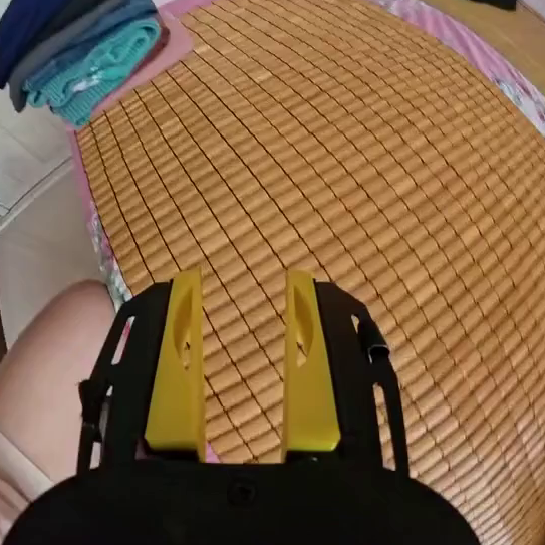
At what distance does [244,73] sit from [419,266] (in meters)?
0.490

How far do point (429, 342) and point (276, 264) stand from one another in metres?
0.239

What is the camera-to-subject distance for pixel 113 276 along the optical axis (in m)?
0.415

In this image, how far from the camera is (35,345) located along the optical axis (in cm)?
31.8

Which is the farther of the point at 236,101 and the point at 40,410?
the point at 236,101

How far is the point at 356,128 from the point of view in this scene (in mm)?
436

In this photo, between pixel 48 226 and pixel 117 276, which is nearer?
pixel 117 276

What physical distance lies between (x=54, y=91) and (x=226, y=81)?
1.151 ft

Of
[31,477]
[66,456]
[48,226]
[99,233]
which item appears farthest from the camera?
[48,226]

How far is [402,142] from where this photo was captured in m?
0.425

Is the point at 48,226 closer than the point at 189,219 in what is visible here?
No

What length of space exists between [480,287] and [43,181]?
6.059 ft

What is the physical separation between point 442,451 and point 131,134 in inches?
29.47

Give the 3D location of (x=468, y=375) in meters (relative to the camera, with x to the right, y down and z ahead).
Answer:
(0.279, 0.143, 0.333)

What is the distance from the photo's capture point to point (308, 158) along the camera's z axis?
429 mm

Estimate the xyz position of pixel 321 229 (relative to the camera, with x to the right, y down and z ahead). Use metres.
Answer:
(0.070, -0.061, 0.398)

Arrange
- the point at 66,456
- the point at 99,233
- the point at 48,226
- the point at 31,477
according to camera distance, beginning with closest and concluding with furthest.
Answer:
the point at 31,477
the point at 66,456
the point at 99,233
the point at 48,226

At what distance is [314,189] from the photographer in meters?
0.415

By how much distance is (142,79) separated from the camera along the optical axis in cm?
50.8

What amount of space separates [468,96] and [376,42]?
0.237 meters

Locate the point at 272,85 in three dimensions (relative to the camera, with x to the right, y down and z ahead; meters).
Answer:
(0.006, -0.360, 0.479)

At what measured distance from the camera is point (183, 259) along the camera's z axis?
0.401m

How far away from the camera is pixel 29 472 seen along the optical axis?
23.5 centimetres
